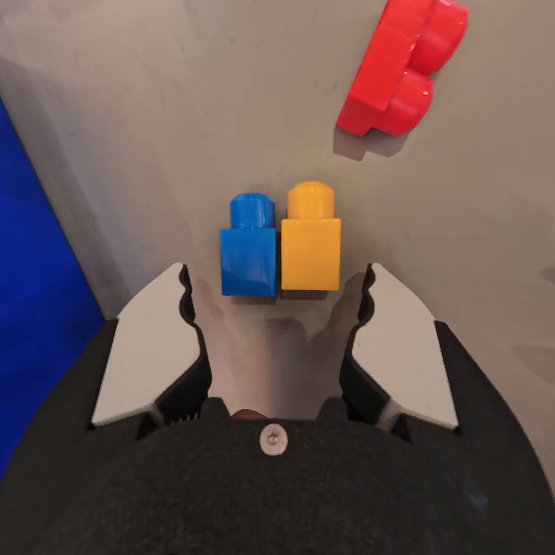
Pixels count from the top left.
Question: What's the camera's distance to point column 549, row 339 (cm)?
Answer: 14.5 cm

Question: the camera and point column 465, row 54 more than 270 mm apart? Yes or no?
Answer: No

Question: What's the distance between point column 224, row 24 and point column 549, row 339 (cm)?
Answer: 27.9 cm

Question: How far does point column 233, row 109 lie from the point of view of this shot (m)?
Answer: 0.149 m

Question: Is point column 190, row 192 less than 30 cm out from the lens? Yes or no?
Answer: Yes

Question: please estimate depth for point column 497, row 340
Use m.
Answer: 0.148 m

